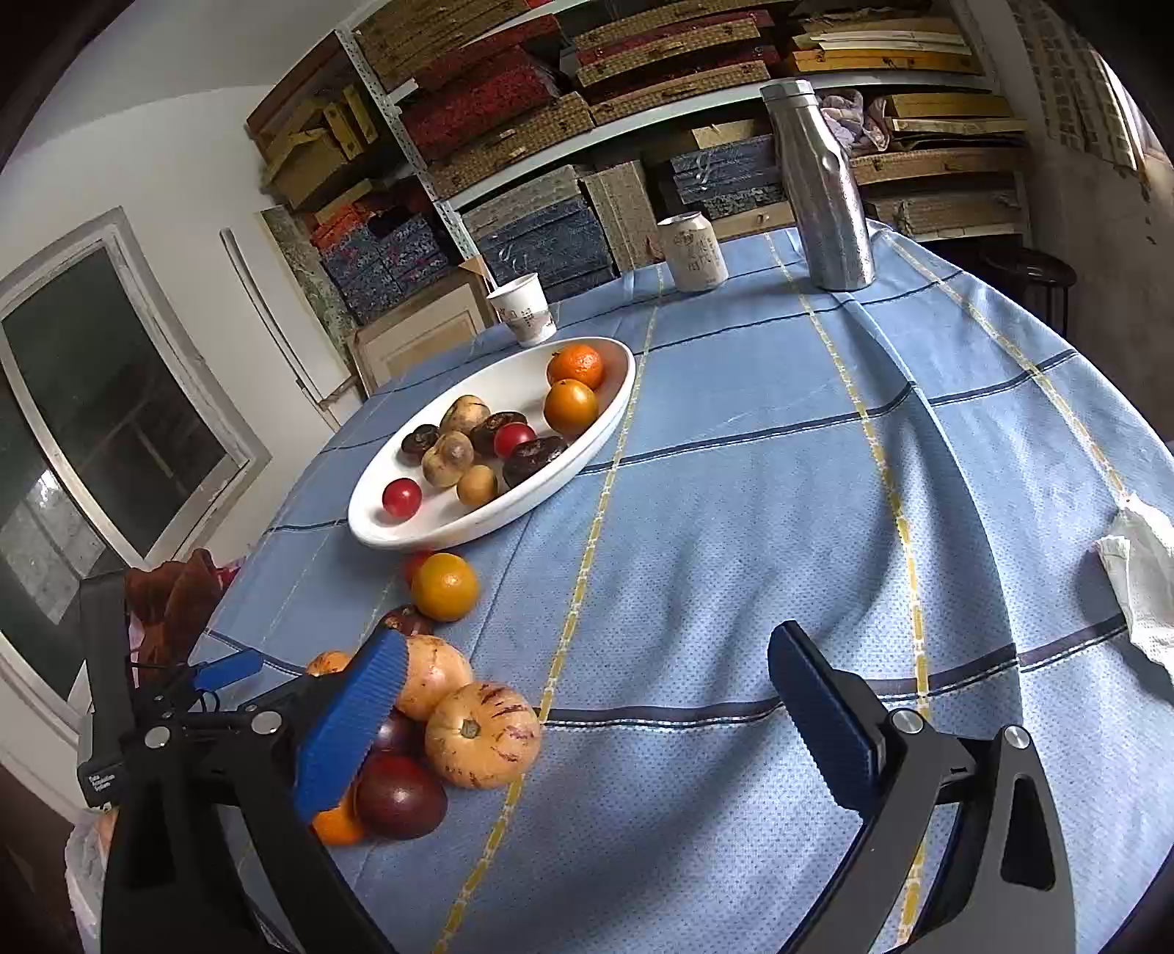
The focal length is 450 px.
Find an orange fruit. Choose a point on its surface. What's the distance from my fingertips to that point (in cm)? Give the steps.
Where the fingertips would meet: at (593, 625), depth ≈ 12.9 cm
Orange fruit: at (577, 362), depth ≈ 34.1 cm
Ahead = object depth − fingertip depth = 34.1 − 12.9 = 21.2 cm
Right of the fingertips ≈ -1.1 cm
Down from the fingertips ≈ -14.4 cm
Straight-line distance = √(ahead² + right² + down²) = √(21.2² + (-1.1)² + (-14.4)²) = 25.7 cm
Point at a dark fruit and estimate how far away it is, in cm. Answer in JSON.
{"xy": [401, 803], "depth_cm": 13.1}
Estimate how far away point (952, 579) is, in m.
0.13
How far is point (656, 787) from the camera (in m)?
0.13
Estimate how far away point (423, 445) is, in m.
0.39
